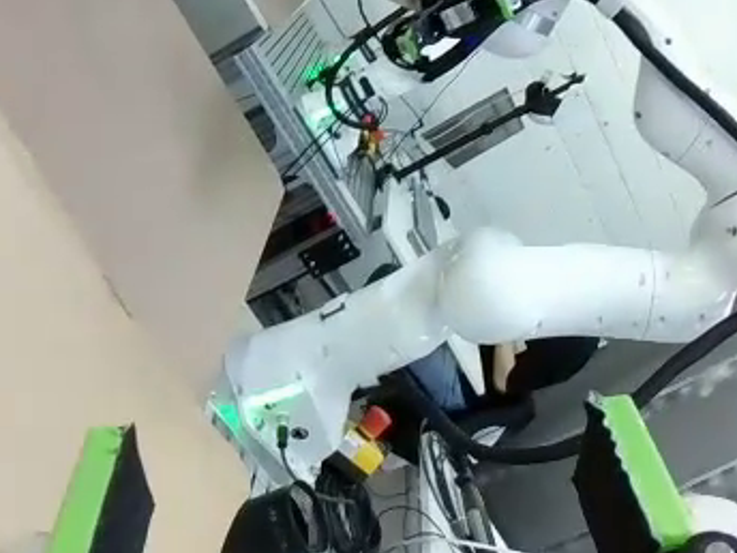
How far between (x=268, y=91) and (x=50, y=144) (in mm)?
1328

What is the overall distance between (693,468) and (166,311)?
9.911ft

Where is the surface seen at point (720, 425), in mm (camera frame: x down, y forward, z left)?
(677, 3203, -1579)

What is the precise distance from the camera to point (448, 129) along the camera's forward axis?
8.334 ft

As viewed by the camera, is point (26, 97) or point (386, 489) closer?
point (26, 97)

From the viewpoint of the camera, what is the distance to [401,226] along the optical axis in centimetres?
217.8

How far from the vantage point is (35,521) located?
277 millimetres

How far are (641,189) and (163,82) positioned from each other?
3381 mm

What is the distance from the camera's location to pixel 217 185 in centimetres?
82.6

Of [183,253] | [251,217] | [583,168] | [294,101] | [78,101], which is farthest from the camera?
[583,168]

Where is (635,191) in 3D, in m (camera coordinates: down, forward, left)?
(-0.416, 3.776, -1.357)

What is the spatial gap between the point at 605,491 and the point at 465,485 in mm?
1222

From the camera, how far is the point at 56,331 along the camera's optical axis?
338mm

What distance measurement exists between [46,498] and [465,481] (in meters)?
1.102

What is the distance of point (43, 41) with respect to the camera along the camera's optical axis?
59.4 cm

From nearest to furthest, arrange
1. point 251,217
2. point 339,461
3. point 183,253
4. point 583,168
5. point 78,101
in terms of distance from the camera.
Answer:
point 78,101 < point 183,253 < point 251,217 < point 339,461 < point 583,168

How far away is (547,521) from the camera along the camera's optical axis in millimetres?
3300

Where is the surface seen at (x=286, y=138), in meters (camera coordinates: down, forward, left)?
(-0.338, 1.877, 0.201)

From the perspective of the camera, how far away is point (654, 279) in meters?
0.869

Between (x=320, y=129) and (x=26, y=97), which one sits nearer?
(x=26, y=97)

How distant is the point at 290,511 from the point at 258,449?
5.47 inches

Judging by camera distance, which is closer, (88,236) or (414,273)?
(88,236)

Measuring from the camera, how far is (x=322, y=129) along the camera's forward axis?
1926 mm
